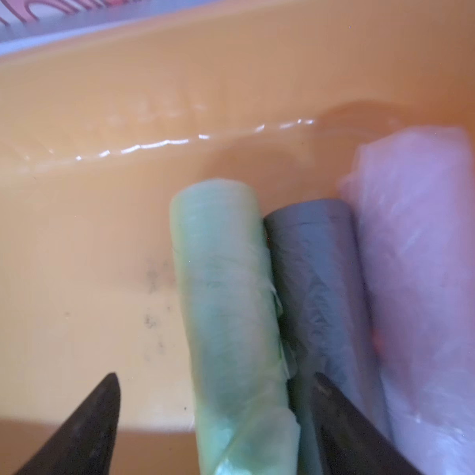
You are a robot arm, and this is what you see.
To get the grey roll at (316, 280) out of the picture by the shortest sideways route, do I slide it right or left?
Answer:
Right.
Cutting the photo along a vertical line between the pink roll at (421, 267) and the grey roll at (316, 280), which half, right or left, would the grey roll at (316, 280) end up in?
Answer:
Left.
